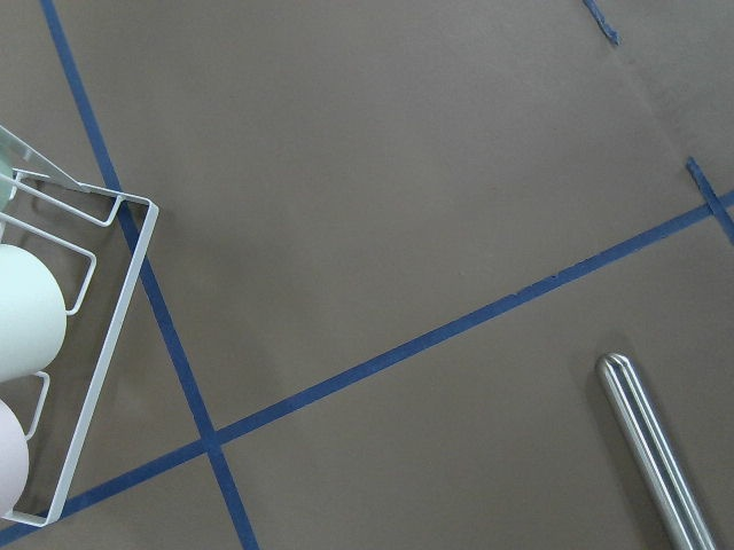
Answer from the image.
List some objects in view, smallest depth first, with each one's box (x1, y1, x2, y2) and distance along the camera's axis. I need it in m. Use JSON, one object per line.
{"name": "white cup", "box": [0, 400, 29, 516], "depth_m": 0.270}
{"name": "white cup", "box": [0, 244, 67, 383], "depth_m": 0.274}
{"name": "shiny metal rod", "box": [598, 353, 716, 550], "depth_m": 0.354}

